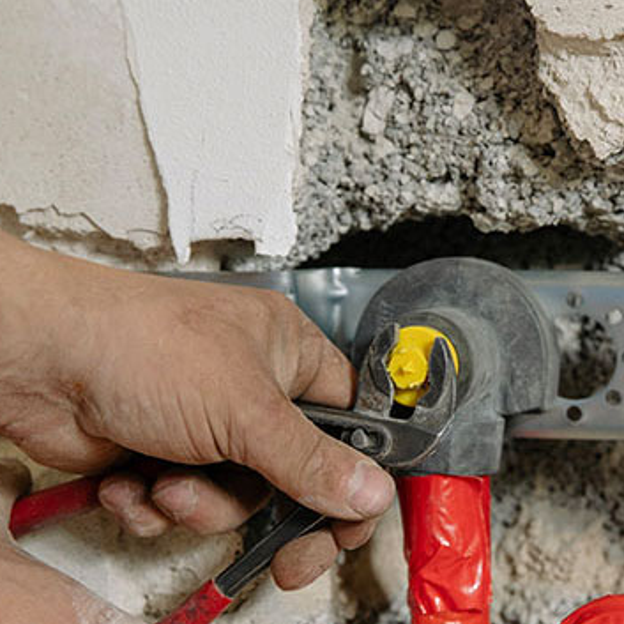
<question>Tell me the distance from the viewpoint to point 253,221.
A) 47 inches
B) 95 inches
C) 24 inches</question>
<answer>C</answer>
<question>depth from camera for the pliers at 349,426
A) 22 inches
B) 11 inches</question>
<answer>A</answer>
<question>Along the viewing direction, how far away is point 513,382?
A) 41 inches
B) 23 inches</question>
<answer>B</answer>
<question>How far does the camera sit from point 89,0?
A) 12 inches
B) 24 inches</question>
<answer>B</answer>
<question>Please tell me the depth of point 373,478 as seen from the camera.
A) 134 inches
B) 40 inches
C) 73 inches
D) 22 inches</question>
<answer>D</answer>
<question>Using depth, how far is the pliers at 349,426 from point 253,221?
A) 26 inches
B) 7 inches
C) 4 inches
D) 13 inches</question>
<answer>C</answer>
